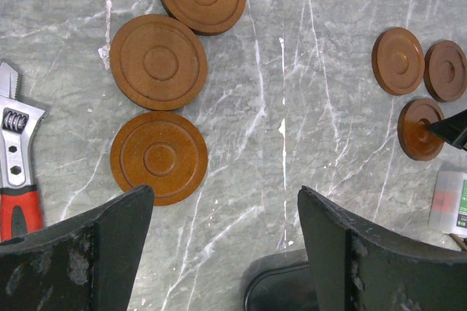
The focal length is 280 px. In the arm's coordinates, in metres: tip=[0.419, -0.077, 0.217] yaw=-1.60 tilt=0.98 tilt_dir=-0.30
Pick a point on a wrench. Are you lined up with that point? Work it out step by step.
Wrench: at (11, 119)
Spot straight below the gripper: (169, 178)
Offset right in the picture ≈ -0.153 m
Offset up in the picture ≈ 0.058 m
Picture right, in the arm's axes = (cos(yaw), sin(yaw)) = (cos(-1.60), sin(-1.60)) = (-0.029, -1.000)
Picture up, in the arm's axes = (-sin(yaw), cos(yaw)) = (1.000, -0.029)
Move = offset right * picture right + offset up * picture up = -0.153 * (-0.029, -1.000) + 0.058 * (1.000, -0.029) = (0.062, 0.151) m
Target = tip + move = (0.419, -0.077) + (0.062, 0.151) = (0.481, 0.074) m
Distance to move = sqrt(0.062^2 + 0.151^2) = 0.163 m
Lined up (within 0.02 m)? 0.163 >= 0.02, so no
